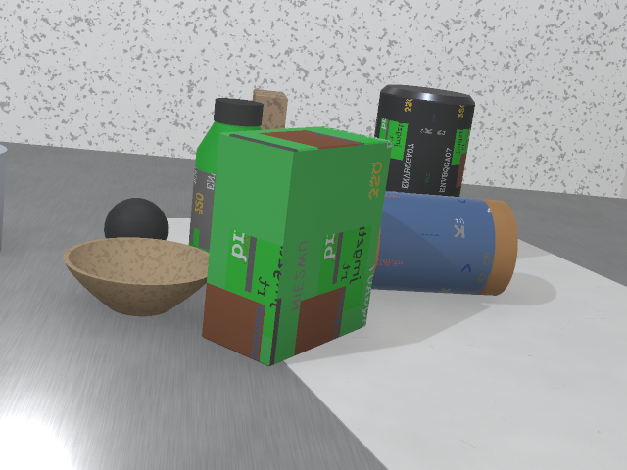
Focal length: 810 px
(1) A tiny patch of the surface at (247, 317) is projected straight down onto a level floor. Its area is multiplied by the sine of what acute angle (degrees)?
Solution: 0
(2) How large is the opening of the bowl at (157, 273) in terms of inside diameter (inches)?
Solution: 3.0
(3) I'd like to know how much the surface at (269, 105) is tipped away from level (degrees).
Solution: 90
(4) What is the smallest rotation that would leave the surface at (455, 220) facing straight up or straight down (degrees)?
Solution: 46
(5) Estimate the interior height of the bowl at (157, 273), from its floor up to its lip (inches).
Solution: 0.9
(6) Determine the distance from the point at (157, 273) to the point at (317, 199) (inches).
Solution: 5.1
